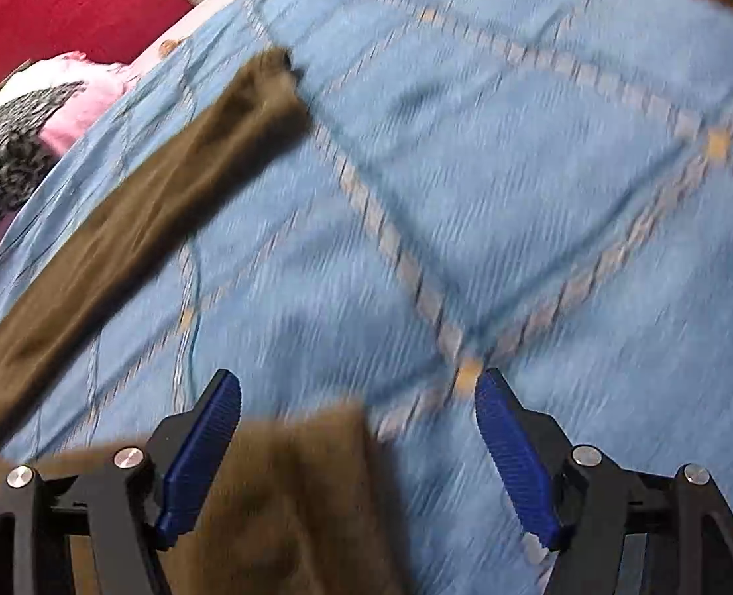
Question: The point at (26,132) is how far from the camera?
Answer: The point at (26,132) sits about 31.3 inches away.

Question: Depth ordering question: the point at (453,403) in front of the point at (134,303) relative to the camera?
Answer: yes

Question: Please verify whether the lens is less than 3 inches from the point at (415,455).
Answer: no

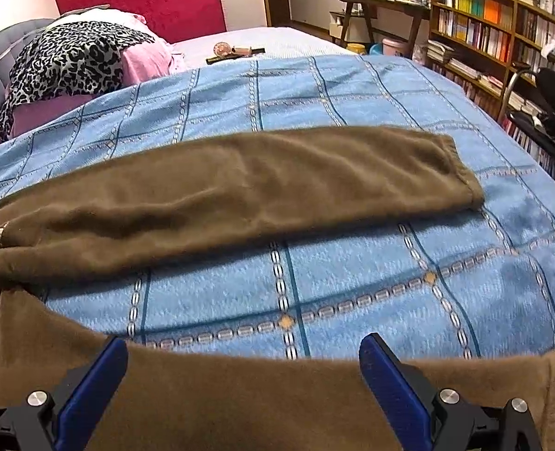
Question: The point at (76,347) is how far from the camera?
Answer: The point at (76,347) sits about 7.3 inches away.

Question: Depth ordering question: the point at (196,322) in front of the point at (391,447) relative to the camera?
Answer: no

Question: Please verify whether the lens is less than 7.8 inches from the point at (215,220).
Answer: no

